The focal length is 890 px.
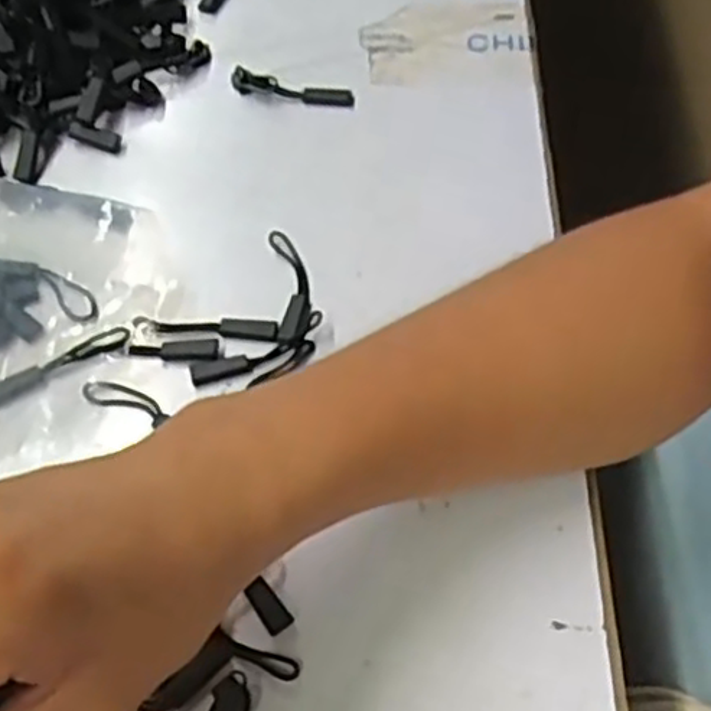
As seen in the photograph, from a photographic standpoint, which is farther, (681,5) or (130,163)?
(681,5)

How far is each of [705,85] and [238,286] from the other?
1661 mm

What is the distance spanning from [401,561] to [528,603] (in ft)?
0.156

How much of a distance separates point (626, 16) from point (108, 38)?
5.107 ft

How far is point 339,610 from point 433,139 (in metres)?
0.235

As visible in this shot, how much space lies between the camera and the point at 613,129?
1.861m

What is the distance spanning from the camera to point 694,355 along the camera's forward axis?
0.300 m

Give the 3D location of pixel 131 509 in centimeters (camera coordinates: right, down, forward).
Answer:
(-5.5, 3.8, 22.0)

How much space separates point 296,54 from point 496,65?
103 mm

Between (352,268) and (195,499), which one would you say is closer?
(195,499)

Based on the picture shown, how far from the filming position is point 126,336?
1.230 ft

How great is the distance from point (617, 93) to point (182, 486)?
1796 mm

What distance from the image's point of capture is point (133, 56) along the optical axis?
0.455 m

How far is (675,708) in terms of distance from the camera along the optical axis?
37.8 centimetres

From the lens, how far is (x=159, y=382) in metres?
0.365

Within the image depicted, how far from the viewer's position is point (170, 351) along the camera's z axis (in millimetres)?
373

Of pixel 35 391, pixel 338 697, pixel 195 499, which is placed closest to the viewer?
pixel 195 499

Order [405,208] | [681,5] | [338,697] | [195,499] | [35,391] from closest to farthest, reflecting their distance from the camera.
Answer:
[195,499] → [338,697] → [35,391] → [405,208] → [681,5]

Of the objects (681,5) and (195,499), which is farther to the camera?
(681,5)

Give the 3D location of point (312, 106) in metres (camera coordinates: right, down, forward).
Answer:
(-0.021, -0.122, 0.448)

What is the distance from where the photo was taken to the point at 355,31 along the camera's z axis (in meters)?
0.480

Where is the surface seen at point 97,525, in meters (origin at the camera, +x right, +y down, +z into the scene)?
(-0.060, 0.040, 0.208)

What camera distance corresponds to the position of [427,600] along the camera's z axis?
1.019 feet
